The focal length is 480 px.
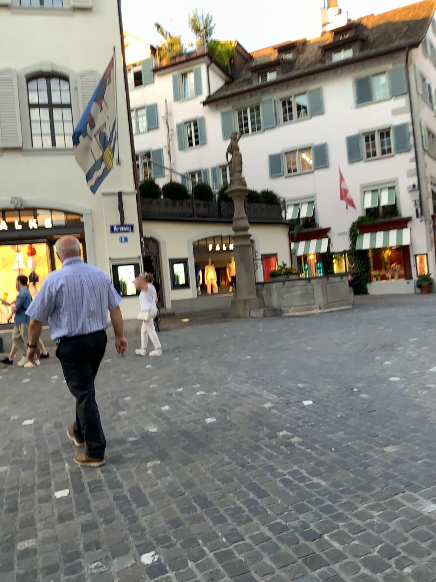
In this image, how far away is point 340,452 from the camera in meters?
3.35

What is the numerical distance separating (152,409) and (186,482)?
1759 mm

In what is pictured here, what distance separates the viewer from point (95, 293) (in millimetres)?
3582

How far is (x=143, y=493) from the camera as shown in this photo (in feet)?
9.87

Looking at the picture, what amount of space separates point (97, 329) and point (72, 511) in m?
1.24

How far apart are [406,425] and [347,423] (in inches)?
17.6

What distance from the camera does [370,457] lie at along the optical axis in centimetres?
324

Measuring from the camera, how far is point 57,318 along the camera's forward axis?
11.6 ft

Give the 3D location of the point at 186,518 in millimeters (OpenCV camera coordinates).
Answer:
(-170, 1288, 2670)

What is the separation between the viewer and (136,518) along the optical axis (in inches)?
107

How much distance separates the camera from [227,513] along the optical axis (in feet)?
8.80

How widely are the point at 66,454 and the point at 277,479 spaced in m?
1.78

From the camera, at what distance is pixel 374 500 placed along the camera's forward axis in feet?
8.78

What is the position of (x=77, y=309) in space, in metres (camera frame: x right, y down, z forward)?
(-1.02, 0.18, 3.53)

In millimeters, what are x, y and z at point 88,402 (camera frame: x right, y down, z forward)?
(-942, 863, 3549)

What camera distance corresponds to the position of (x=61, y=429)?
4484 mm
